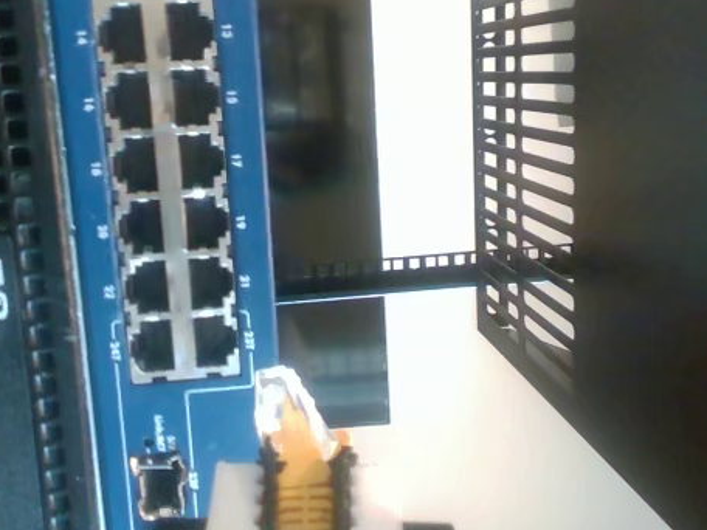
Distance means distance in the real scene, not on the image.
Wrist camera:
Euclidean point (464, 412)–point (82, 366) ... 3.41 m
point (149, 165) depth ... 0.21 m
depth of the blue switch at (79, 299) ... 0.21 m
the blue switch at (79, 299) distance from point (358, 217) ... 2.76 m
